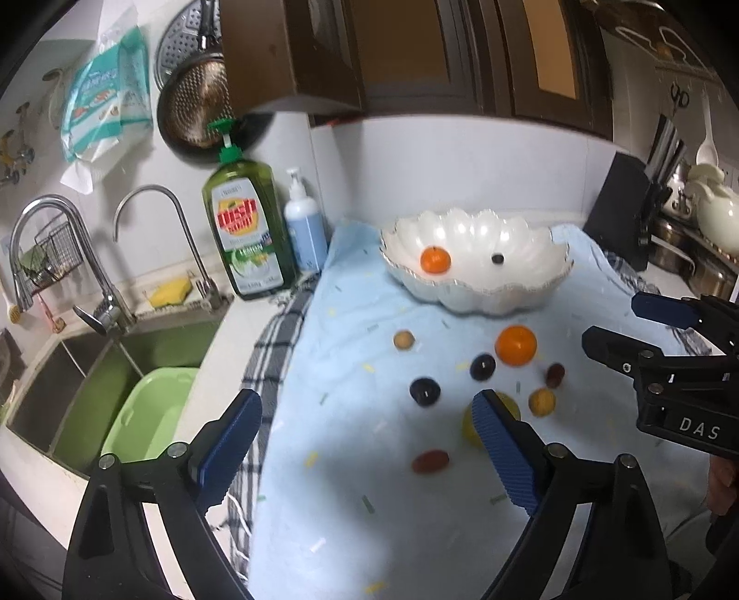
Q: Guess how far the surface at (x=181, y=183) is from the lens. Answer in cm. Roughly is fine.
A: 42 cm.
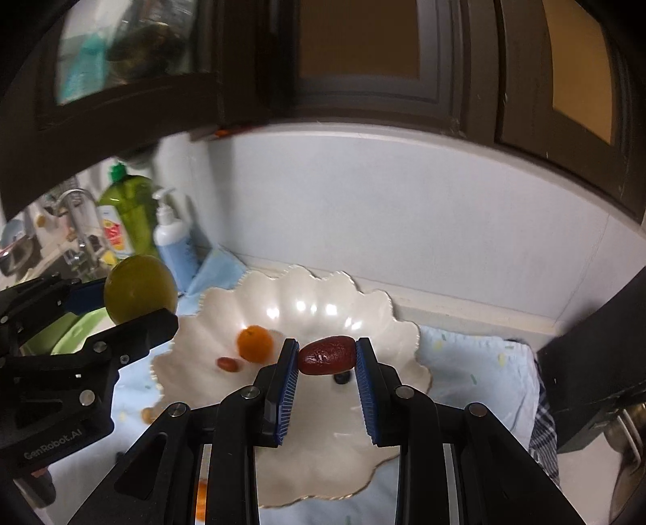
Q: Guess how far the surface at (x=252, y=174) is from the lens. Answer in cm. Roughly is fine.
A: 29 cm.
